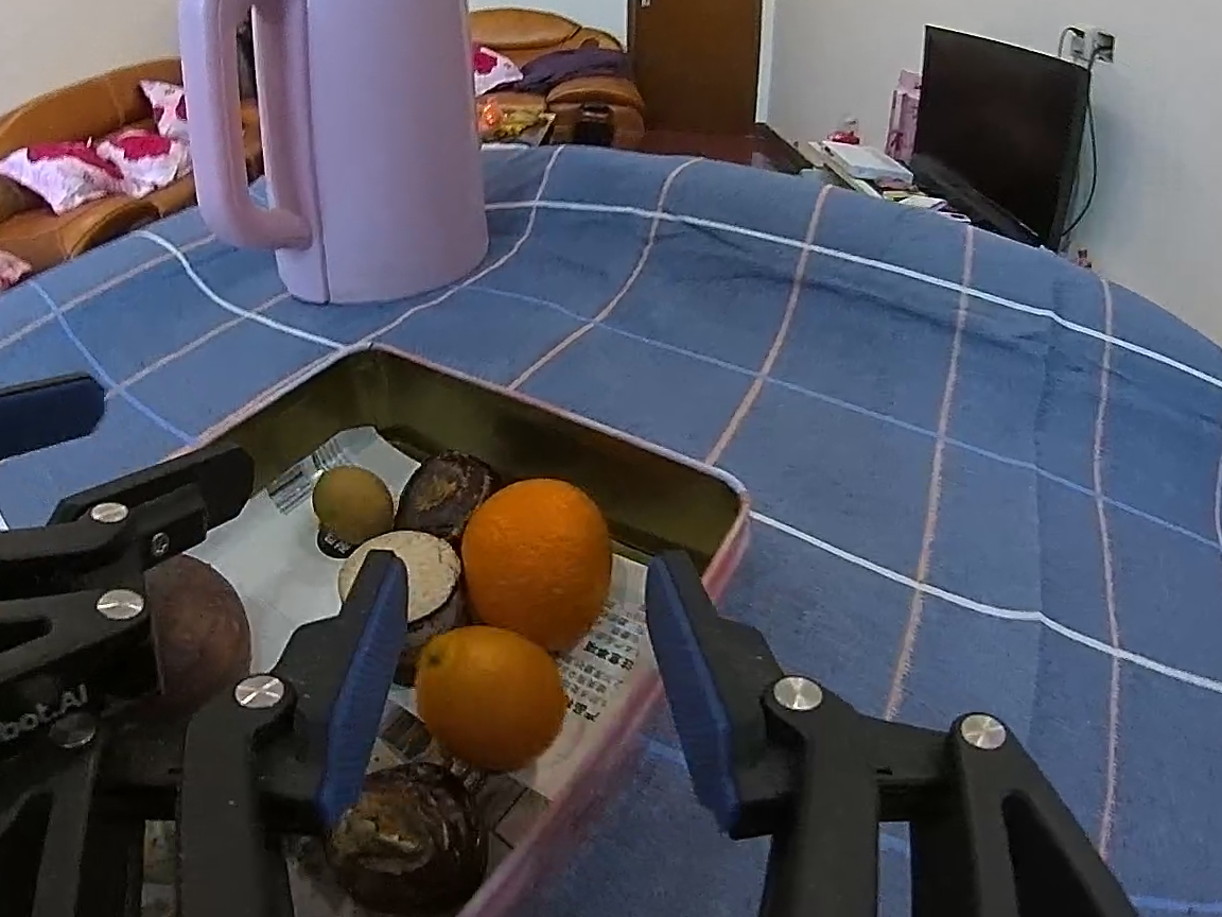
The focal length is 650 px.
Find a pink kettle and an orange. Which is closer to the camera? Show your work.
Pink kettle: at (364, 62), depth ≈ 28.8 cm
Orange: at (535, 550), depth ≈ 15.6 cm
Comparison: 15.6 < 28.8
Answer: orange
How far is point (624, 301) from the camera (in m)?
0.340
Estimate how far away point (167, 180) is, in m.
2.046
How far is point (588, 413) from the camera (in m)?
0.265
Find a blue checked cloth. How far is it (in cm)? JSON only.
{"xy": [1030, 502], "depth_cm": 20.5}
